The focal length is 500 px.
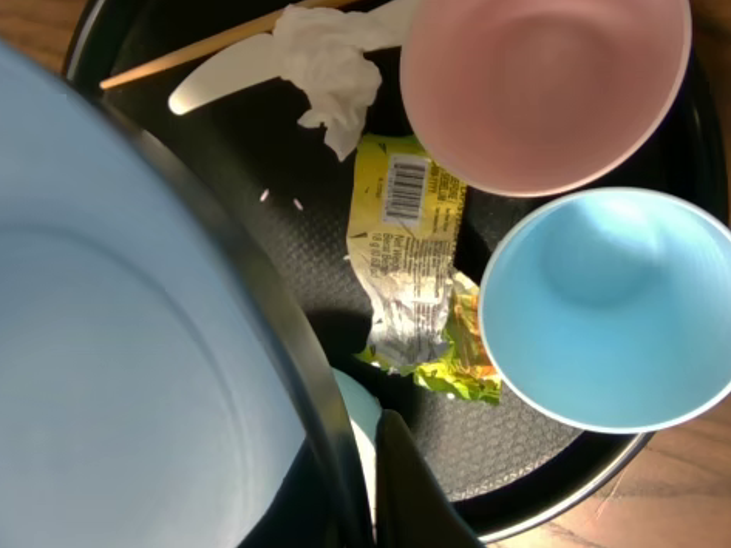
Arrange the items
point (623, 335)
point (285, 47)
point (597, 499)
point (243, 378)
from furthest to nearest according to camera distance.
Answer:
1. point (597, 499)
2. point (285, 47)
3. point (623, 335)
4. point (243, 378)

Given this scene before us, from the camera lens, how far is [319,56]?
22.2 centimetres

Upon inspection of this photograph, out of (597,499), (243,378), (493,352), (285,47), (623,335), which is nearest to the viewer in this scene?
(243,378)

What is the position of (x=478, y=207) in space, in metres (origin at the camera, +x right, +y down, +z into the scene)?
(0.054, -0.032, 0.239)

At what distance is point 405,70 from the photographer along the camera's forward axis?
15.3 cm

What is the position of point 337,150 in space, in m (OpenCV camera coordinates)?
(-0.013, -0.058, 0.233)

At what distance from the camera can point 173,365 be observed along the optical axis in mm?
121

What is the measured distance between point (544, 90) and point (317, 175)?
4.62 inches

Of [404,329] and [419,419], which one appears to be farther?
[419,419]

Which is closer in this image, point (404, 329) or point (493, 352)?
point (493, 352)

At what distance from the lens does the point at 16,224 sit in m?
0.121

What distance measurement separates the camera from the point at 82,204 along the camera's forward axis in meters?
0.114

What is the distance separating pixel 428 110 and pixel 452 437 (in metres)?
0.183

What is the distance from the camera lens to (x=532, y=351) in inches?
7.37

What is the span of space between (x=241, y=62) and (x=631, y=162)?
0.194m

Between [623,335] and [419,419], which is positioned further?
[419,419]

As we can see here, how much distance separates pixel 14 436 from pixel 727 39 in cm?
28.0

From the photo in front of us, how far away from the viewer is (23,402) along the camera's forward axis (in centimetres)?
13.3

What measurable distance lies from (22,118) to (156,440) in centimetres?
8.1

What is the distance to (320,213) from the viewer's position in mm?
270

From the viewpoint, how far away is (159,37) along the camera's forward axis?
27.8 centimetres

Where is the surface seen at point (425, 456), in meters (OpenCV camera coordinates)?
(0.034, 0.102, 0.282)

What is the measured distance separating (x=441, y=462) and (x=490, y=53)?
20.9 cm
